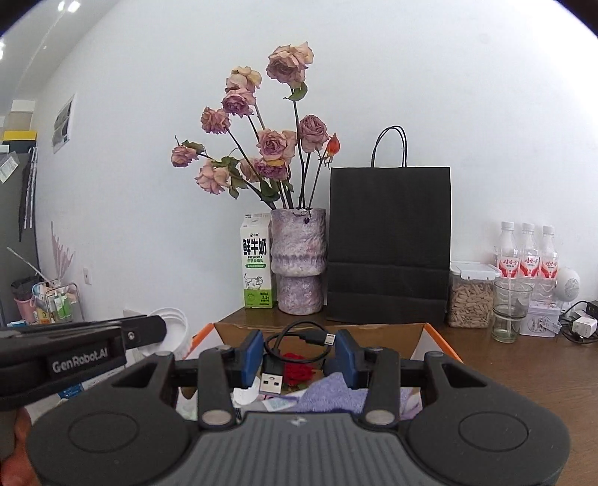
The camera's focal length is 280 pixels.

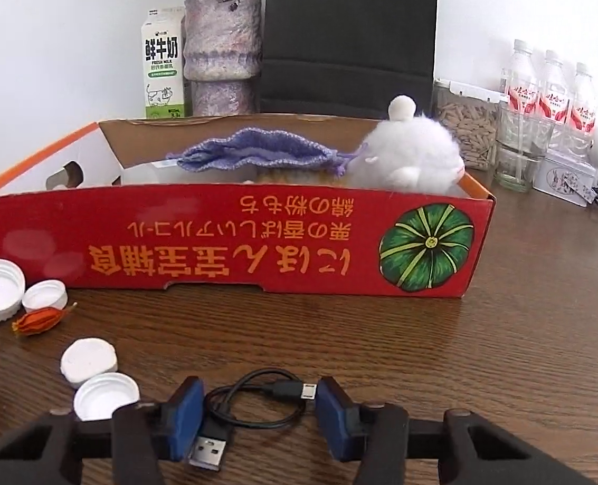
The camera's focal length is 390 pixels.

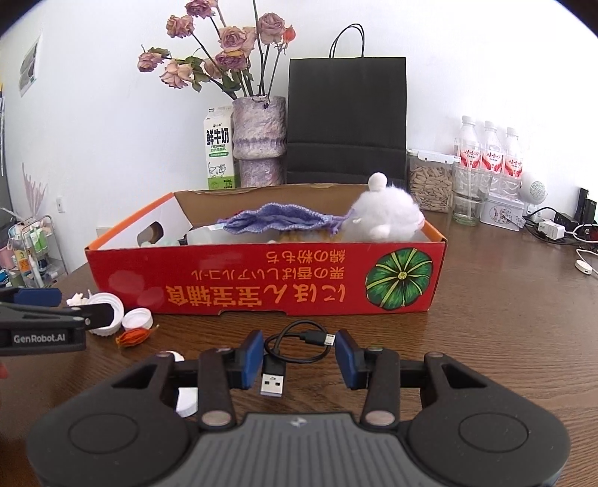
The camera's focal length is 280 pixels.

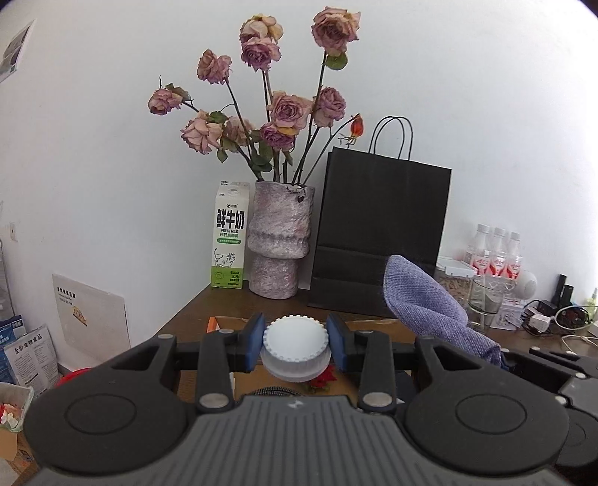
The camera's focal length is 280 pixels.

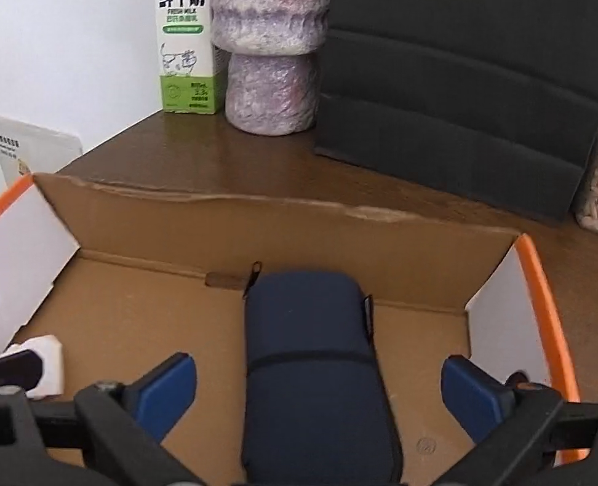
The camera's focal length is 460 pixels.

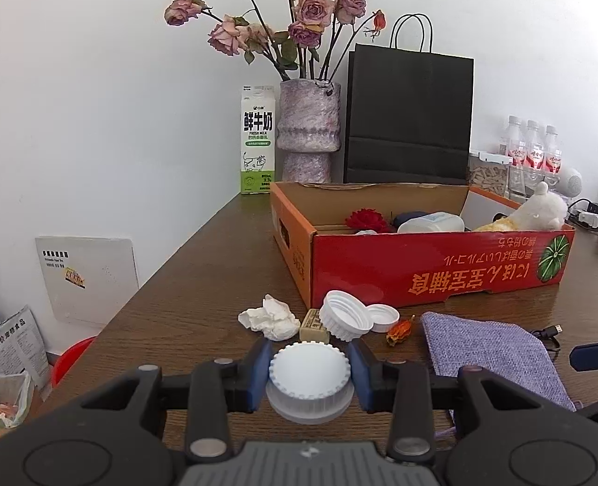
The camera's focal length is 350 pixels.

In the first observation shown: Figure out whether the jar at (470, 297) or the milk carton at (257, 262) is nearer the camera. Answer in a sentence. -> When the milk carton at (257, 262) and the jar at (470, 297) are compared by distance to the camera, the closer is the jar.
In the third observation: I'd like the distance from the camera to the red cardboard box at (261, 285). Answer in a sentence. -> The red cardboard box at (261, 285) has a depth from the camera of 8.7 inches.
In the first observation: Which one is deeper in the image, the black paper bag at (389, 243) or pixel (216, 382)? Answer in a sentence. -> Between the black paper bag at (389, 243) and pixel (216, 382), the one that lies farther from the camera is the black paper bag at (389, 243).
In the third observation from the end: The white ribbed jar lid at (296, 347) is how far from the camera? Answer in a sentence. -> Looking through the camera, the white ribbed jar lid at (296, 347) is about 4.8 inches away.
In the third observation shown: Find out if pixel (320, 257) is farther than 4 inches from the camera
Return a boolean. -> True
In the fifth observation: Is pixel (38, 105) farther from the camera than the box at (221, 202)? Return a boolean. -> True
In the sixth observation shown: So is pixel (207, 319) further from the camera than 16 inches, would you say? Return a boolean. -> False
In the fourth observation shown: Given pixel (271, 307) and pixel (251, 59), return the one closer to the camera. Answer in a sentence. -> Between pixel (271, 307) and pixel (251, 59), the one that comes first in depth is pixel (251, 59).
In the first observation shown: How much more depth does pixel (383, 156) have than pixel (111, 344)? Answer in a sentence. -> Along the viewing axis, pixel (383, 156) lies beyond pixel (111, 344) by 19.0 inches.
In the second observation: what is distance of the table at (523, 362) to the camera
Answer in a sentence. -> As far as I can tell, the table at (523, 362) is 7.6 inches from the camera.
